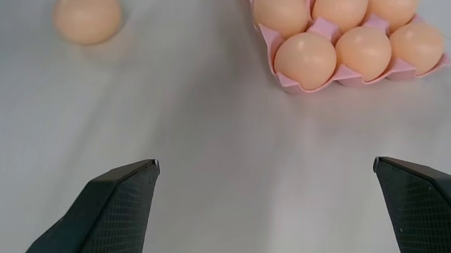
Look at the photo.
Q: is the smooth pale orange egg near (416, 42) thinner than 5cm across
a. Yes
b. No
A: a
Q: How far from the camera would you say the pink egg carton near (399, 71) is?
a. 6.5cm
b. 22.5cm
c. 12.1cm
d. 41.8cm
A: b
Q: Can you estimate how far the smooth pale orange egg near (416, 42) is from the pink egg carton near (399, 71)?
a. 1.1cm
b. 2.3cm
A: b
